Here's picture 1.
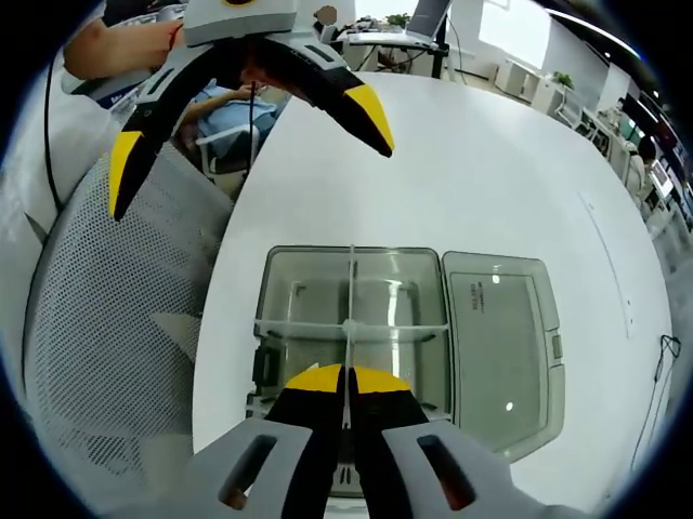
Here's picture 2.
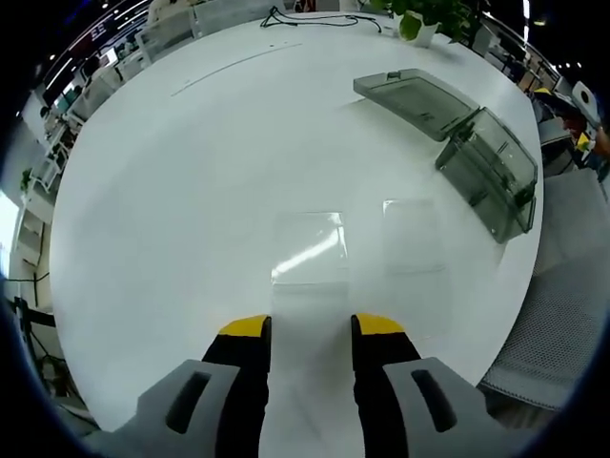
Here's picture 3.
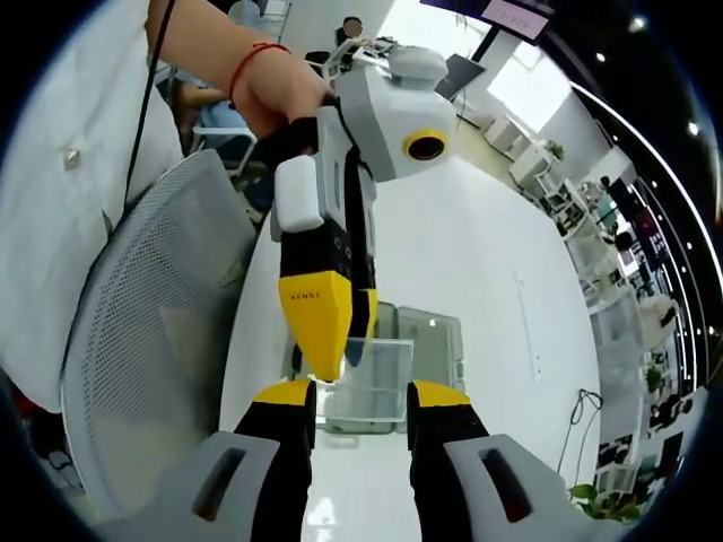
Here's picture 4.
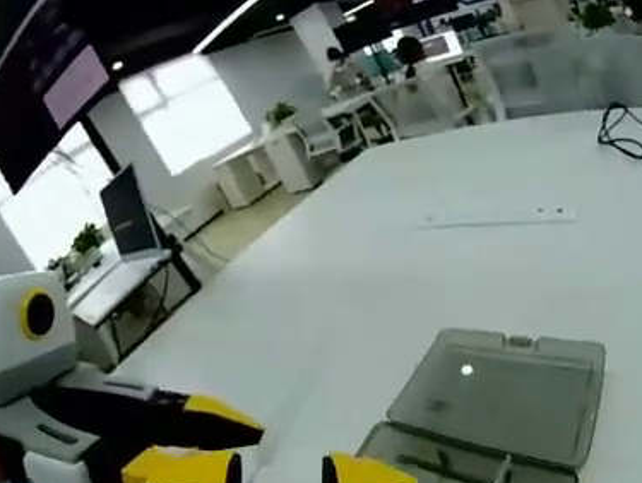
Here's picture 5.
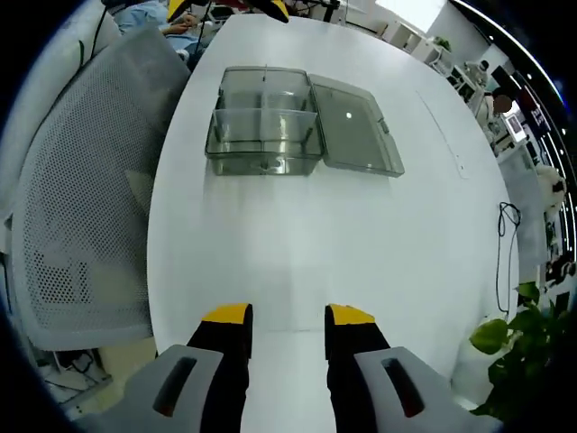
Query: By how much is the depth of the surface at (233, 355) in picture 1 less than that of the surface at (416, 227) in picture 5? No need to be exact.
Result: 3 in
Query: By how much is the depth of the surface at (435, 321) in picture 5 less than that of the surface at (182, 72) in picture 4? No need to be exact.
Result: 190 in
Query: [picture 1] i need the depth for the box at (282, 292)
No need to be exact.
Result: roughly 6 in
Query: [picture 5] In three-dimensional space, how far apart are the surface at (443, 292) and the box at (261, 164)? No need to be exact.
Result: roughly 13 in
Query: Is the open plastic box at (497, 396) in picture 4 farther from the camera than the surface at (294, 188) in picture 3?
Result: yes
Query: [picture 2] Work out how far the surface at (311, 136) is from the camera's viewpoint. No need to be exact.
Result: roughly 7 in
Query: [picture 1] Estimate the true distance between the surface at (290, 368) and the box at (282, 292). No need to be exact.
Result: roughly 2 in
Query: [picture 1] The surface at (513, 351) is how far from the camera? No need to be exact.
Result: roughly 5 in
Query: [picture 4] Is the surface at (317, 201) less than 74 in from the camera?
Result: yes
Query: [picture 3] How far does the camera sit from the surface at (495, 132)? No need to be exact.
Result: roughly 135 in
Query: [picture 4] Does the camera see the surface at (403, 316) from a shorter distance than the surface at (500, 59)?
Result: yes
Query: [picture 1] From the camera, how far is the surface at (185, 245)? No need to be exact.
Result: roughly 7 in
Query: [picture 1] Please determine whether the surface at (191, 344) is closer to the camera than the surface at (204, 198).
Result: yes
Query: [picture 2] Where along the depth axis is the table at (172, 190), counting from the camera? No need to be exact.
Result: roughly 6 in
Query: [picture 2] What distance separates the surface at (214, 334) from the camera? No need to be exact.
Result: roughly 5 in
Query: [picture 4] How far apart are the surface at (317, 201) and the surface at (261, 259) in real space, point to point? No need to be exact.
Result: roughly 11 in
